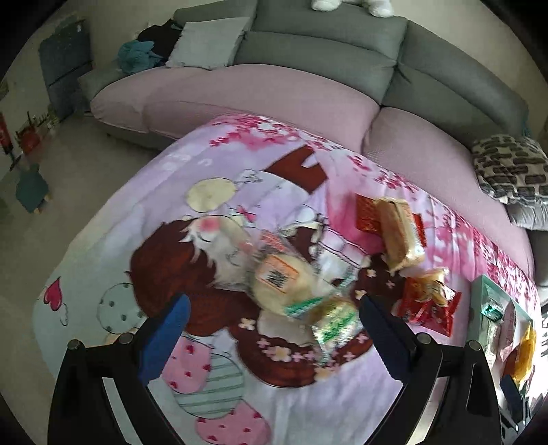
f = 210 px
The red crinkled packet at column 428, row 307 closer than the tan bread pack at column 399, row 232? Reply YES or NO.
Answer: YES
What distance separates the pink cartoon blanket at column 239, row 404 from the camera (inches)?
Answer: 5.8 inches
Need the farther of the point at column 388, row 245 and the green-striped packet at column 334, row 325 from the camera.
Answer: The point at column 388, row 245
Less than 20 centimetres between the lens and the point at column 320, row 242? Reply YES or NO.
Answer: NO
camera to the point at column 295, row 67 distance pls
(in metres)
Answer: 0.722 metres
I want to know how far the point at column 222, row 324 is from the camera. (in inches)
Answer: 7.5 inches
